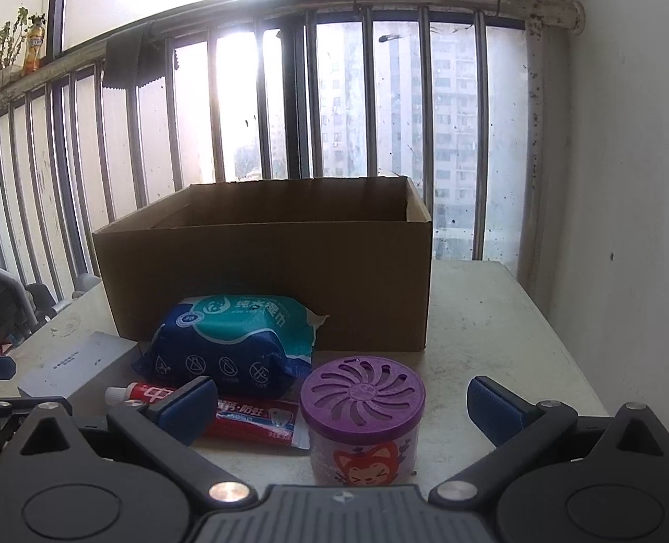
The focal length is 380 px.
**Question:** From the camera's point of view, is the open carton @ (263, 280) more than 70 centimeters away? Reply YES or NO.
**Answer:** NO

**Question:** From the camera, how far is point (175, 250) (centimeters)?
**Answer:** 30.5 centimeters

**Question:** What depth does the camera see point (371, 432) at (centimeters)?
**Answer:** 16.9 centimeters

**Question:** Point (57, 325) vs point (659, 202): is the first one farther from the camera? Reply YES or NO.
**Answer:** NO

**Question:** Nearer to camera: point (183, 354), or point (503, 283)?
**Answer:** point (183, 354)

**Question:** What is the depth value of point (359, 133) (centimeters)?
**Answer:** 84.7 centimeters

